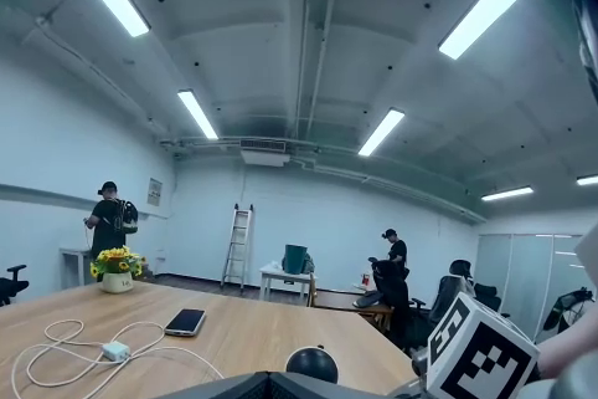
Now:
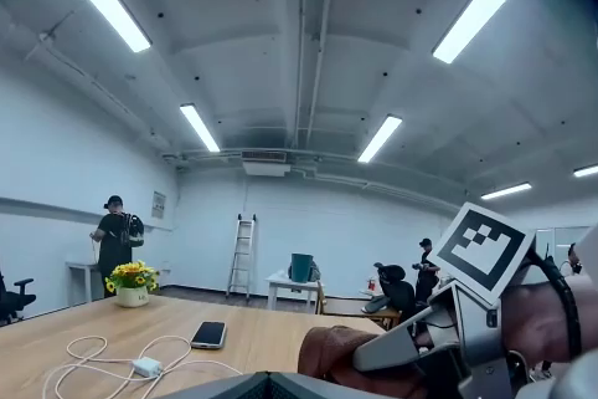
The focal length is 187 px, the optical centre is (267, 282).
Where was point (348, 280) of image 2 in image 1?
[342, 273]
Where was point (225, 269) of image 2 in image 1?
[220, 258]
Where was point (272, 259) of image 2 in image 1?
[267, 249]
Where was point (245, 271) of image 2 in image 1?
[240, 261]
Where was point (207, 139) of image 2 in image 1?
[205, 127]
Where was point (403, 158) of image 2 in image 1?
[405, 154]
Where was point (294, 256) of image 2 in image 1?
[288, 247]
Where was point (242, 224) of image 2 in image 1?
[239, 214]
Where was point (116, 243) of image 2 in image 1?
[109, 229]
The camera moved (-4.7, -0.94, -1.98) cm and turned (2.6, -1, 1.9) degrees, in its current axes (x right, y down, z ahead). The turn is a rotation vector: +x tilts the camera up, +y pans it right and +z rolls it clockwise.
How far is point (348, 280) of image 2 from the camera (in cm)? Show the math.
Same point in image 1: (342, 273)
Lens distortion: small
Without the rotation = (342, 273) rotated by (-2.6, 1, -1.9) degrees = (346, 279)
Shift in x = 346 − 348 = -2 px, too small to triangulate
Depth ≈ 407.4 cm
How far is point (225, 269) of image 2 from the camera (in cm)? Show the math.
Same point in image 1: (220, 258)
Lens distortion: small
Without the rotation = (220, 258) rotated by (-2.6, 1, -1.9) degrees = (223, 268)
Shift in x = 223 − 225 = -2 px, too small to triangulate
Depth ≈ 427.0 cm
